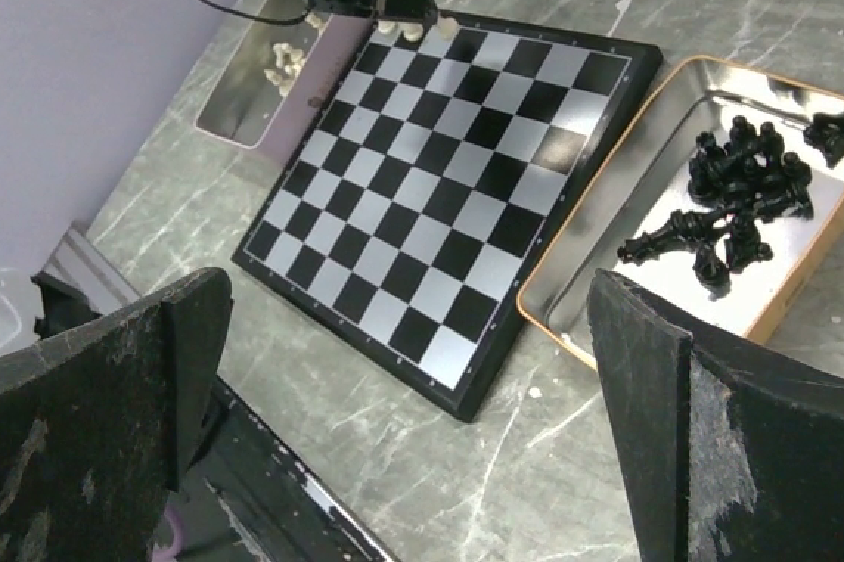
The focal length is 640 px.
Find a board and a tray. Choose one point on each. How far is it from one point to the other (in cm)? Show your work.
Board: at (469, 123), depth ~ 49.5 cm
Tray: at (713, 90), depth ~ 41.1 cm
Offset across the image ~ 15.3 cm
Depth offset = 49.5 - 41.1 = 8.4 cm
Distance = sqrt(offset across the image**2 + depth offset**2) = sqrt(15.3**2 + 8.4**2) = 17.5 cm
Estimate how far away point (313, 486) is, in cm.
45.5
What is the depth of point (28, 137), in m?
0.71
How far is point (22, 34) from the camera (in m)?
0.68
